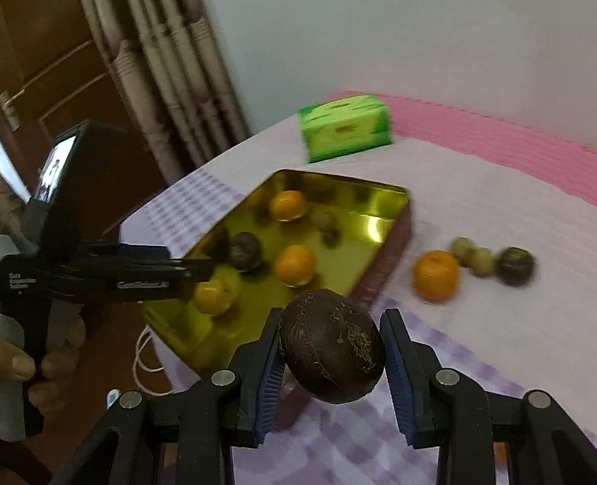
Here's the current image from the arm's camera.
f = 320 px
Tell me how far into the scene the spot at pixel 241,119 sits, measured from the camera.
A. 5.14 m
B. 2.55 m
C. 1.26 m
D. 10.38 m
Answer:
C. 1.26 m
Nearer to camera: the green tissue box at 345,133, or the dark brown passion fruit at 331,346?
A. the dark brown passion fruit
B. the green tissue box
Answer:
A. the dark brown passion fruit
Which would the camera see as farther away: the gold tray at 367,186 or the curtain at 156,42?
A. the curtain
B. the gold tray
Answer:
A. the curtain
